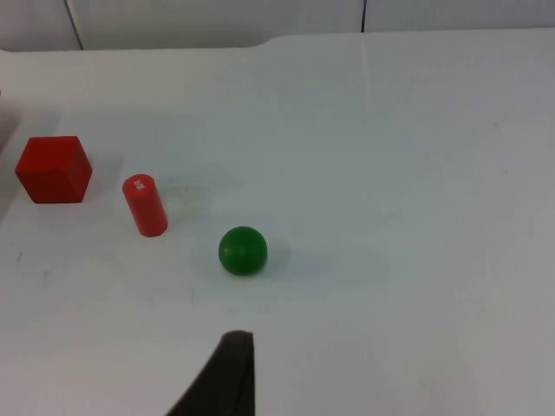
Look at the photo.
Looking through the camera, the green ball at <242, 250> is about forty-six centimetres away.
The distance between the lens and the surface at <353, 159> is fifty-seven centimetres.
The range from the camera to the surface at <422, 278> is forty-seven centimetres.
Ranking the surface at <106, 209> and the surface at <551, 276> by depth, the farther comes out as the surface at <106, 209>.
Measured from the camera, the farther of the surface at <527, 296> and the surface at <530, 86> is the surface at <530, 86>.
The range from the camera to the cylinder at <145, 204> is forty-eight centimetres.
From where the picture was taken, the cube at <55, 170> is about fifty-one centimetres away.
